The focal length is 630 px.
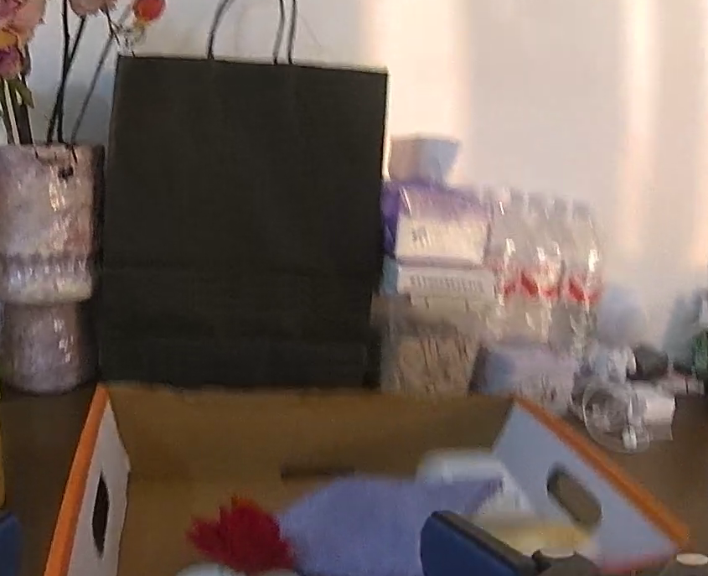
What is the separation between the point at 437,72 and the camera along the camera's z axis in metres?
0.69

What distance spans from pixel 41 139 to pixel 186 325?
0.24 m

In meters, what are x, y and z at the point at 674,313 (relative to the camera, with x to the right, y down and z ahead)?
(0.484, 0.023, 0.849)

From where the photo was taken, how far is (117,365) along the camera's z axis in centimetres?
56.6

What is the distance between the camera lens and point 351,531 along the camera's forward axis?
1.121 feet

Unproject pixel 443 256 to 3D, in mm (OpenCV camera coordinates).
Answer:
(86, -31, 590)

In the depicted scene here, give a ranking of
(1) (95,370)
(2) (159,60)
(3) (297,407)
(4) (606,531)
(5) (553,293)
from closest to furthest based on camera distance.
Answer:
(4) (606,531) → (3) (297,407) → (2) (159,60) → (1) (95,370) → (5) (553,293)

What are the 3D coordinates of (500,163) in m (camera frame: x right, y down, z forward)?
(0.180, -0.151, 0.733)

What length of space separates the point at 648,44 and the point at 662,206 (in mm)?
224

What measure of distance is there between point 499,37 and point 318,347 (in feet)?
1.42

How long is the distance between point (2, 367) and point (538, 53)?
71.2 centimetres

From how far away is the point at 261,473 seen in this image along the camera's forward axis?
453mm

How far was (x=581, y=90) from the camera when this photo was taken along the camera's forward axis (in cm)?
74.1

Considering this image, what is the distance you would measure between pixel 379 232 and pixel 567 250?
28.7cm

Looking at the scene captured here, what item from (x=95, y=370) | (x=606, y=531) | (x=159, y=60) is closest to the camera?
(x=606, y=531)

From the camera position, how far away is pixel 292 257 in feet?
1.91

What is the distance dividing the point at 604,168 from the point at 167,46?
0.55 meters

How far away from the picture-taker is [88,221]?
0.54 m

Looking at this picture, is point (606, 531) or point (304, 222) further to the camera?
point (304, 222)

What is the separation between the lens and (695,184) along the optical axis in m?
0.81

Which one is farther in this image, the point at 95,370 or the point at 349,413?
the point at 95,370

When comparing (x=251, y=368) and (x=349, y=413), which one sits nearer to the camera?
(x=349, y=413)

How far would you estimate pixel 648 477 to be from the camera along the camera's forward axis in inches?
20.94
